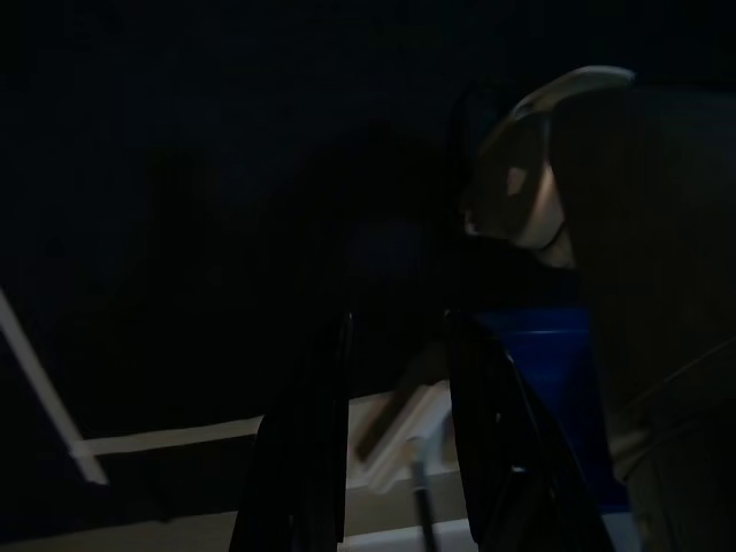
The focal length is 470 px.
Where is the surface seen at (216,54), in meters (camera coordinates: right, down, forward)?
(-0.173, -0.250, 0.528)

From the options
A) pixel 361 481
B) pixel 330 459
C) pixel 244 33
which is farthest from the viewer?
pixel 361 481

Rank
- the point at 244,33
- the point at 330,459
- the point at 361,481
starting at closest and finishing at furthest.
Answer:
the point at 330,459
the point at 244,33
the point at 361,481

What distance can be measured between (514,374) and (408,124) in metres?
0.529

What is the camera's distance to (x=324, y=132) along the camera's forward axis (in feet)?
1.868

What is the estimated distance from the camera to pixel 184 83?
21.13 inches

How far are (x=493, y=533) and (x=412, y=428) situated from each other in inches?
25.19

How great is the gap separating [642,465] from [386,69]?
0.516 m

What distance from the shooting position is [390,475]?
711 mm

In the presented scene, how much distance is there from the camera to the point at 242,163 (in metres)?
0.574

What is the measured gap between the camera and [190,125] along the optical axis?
0.555 m

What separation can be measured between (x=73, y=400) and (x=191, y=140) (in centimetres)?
43.6

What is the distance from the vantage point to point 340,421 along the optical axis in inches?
3.22

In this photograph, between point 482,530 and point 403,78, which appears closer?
point 482,530

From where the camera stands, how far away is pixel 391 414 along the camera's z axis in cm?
70.0

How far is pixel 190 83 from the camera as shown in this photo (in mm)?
537

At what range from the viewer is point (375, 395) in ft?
2.305

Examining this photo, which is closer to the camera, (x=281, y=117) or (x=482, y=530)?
(x=482, y=530)

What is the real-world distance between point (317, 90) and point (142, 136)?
0.705 feet

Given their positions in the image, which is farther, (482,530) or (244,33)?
(244,33)

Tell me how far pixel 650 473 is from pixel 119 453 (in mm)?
813

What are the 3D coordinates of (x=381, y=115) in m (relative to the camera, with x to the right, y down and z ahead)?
(0.013, -0.193, 0.566)

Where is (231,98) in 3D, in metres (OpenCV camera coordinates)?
(-0.161, -0.207, 0.546)
